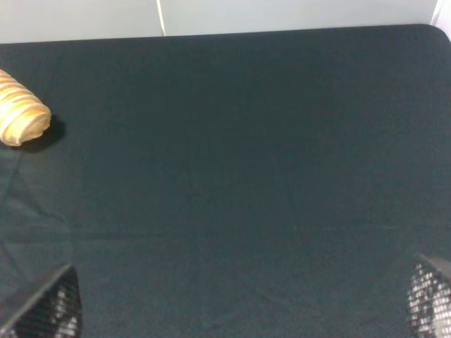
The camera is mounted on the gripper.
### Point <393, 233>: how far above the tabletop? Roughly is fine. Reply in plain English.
It's 0 cm up.

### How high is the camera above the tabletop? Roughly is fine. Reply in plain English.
It's 36 cm up.

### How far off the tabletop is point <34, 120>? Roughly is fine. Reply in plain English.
Its height is 4 cm.

